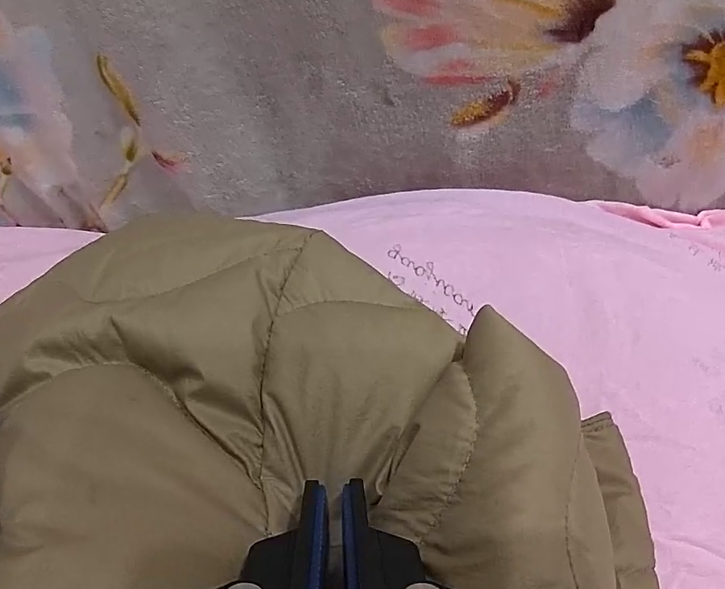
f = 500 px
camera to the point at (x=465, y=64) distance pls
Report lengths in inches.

12.5 in.

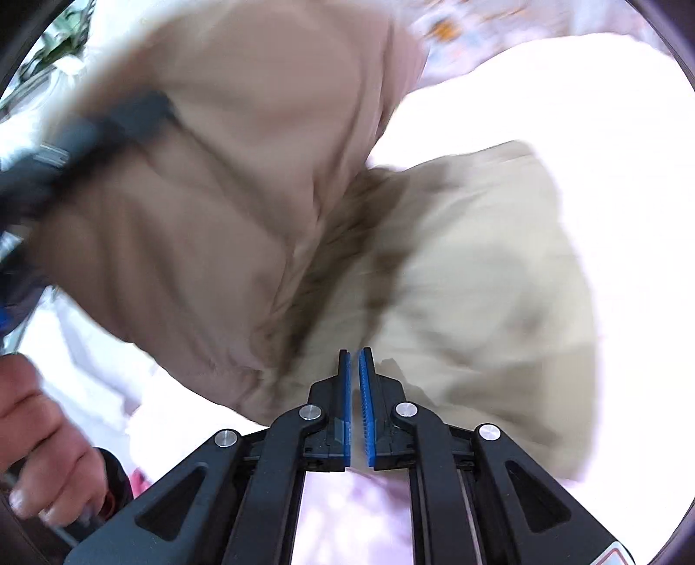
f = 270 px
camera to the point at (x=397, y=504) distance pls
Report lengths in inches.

5.0 in.

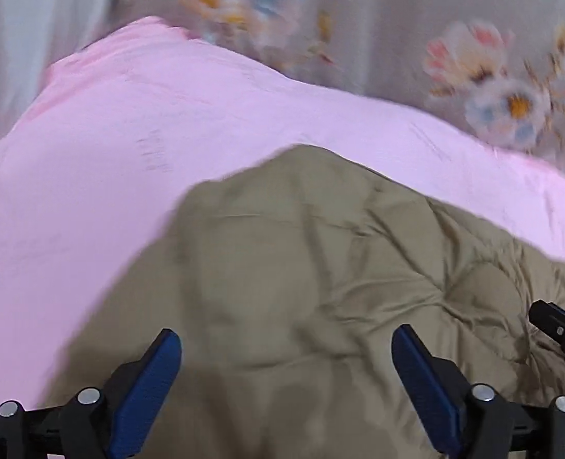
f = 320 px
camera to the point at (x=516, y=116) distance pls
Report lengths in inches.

21.6 in.

